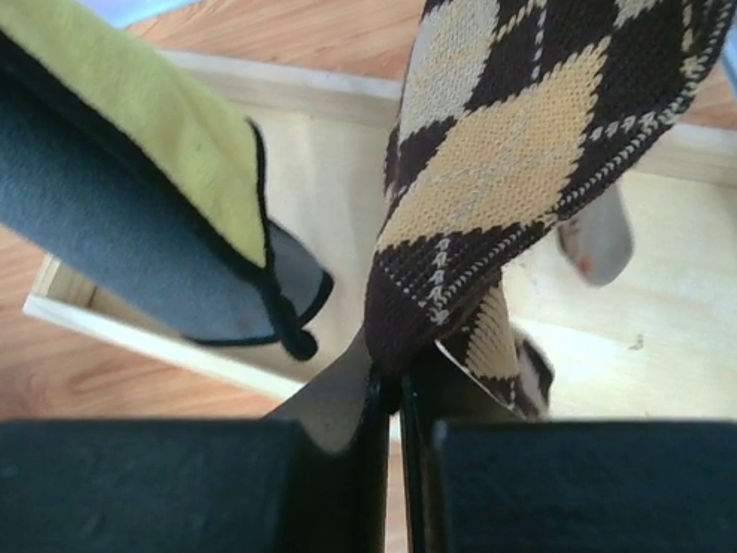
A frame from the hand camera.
additional distance pixel (306,30) beyond pixel (597,149): 17 in.
sensor-to-pixel (494,90) distance: 4 in.
the brown-and-tan argyle sock at (555,111) camera depth: 3 in.
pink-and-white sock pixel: Not visible.
